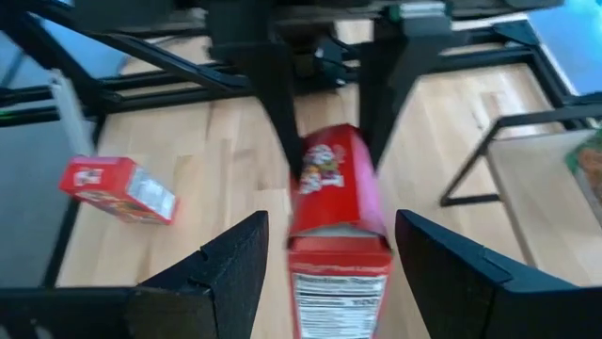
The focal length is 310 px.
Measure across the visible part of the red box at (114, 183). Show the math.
Real size ~ 13.7 cm
Edge pixels: (69, 162), (174, 212)
Apparent size = sqrt((174 - 69)**2 + (212 - 162)**2) = 116 px
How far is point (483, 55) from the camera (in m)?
0.500
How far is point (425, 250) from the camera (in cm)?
8.2
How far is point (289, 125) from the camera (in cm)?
13.4
